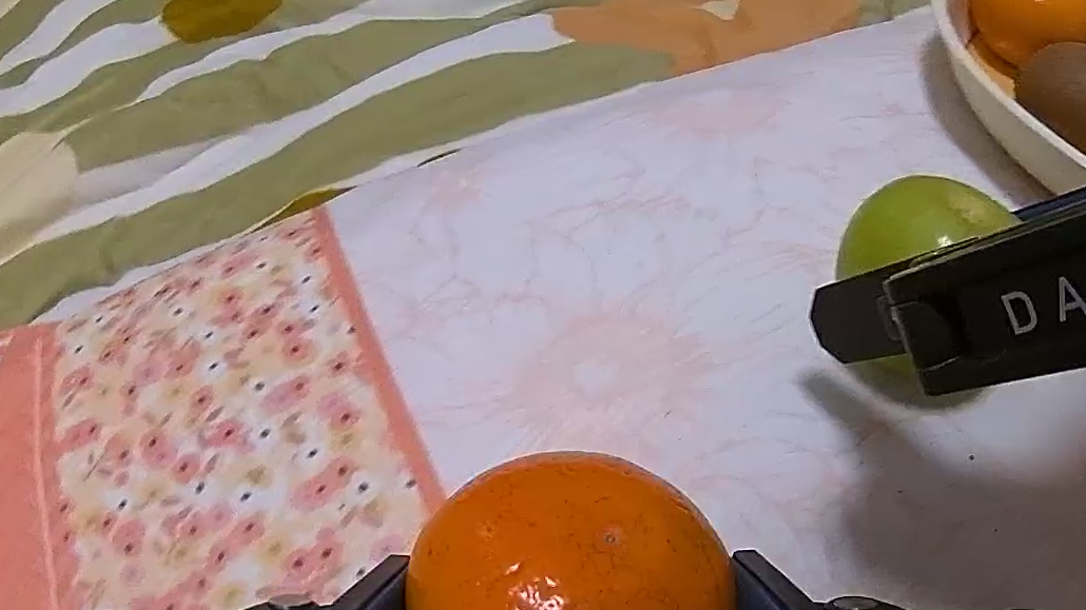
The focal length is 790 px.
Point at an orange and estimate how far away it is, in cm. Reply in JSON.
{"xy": [577, 557], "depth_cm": 12.3}
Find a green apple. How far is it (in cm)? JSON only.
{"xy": [914, 225], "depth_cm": 17.0}
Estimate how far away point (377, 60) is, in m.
0.601
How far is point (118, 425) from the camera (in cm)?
20.8
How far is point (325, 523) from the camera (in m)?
0.188
